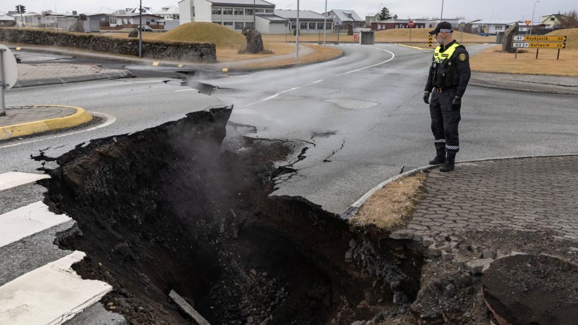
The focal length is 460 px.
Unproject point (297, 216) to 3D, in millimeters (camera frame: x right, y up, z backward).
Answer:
(111, -721, -6043)

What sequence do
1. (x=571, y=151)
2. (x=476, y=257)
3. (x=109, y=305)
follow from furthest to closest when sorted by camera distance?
(x=571, y=151) > (x=476, y=257) > (x=109, y=305)

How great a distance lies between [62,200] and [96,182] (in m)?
0.80

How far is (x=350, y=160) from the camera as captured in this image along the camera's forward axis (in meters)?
7.38

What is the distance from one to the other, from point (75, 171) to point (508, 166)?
5980mm

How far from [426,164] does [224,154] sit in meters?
3.55

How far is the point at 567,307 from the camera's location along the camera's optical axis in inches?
119

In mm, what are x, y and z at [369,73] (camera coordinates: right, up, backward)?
(3641, 4030, -20703)

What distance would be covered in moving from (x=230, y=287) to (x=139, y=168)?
84.3 inches

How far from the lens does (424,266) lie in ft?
13.5

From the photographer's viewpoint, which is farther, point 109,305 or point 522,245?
point 522,245

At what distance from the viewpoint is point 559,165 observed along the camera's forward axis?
689 cm

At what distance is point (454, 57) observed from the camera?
243 inches

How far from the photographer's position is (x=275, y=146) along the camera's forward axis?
8352 mm

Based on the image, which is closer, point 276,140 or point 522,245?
point 522,245

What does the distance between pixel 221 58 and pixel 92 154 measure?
20620 mm

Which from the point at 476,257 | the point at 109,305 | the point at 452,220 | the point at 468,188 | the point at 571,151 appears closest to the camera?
the point at 109,305

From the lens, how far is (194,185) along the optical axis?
7.50m

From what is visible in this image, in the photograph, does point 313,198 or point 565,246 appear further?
point 313,198

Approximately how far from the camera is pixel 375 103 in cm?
1287

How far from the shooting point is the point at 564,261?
3.55 metres

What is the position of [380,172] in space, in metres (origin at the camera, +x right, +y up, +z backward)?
(1.35, -0.14, -6.72)

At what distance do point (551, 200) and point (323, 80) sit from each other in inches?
512
